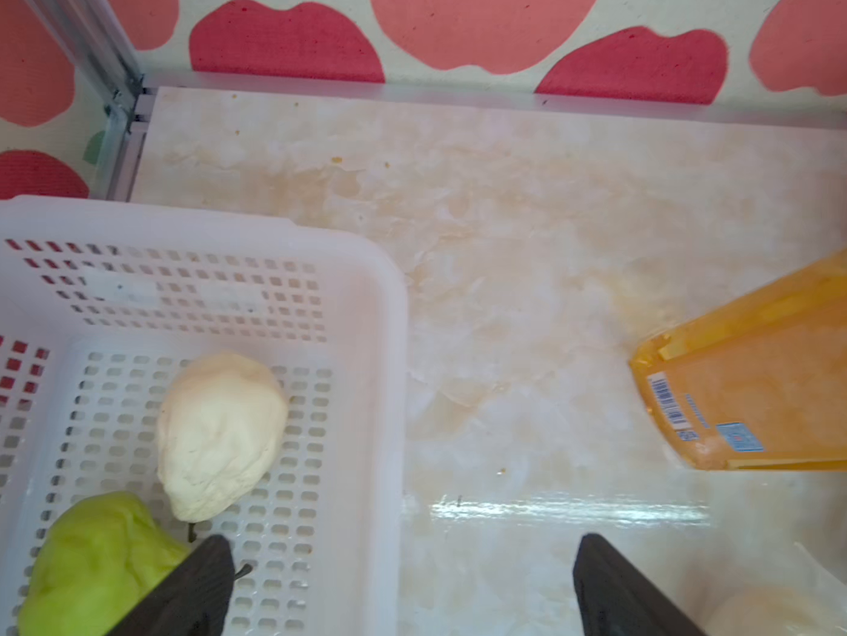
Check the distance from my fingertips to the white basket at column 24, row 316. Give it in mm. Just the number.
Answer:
284
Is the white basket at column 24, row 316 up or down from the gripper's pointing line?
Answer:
down
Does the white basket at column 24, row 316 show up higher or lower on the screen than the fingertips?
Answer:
higher
